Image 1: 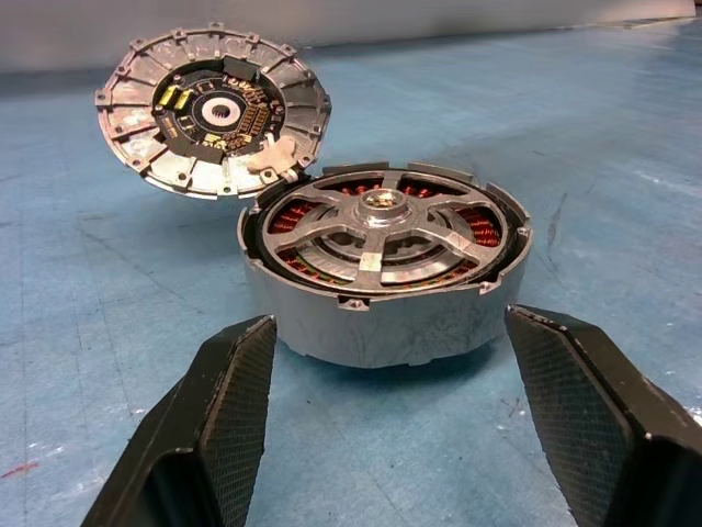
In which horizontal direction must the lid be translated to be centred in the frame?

Right

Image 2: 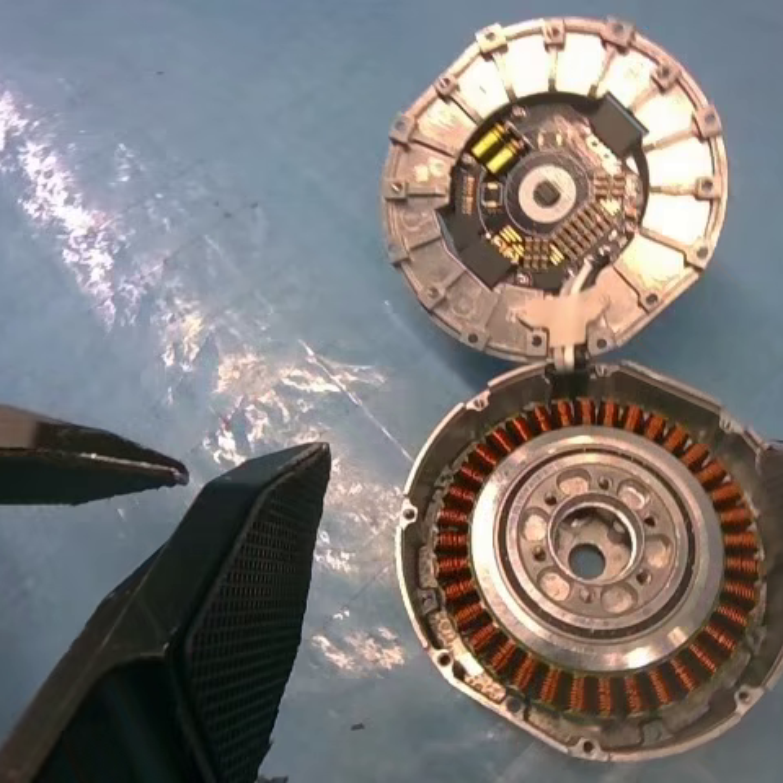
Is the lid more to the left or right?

Right

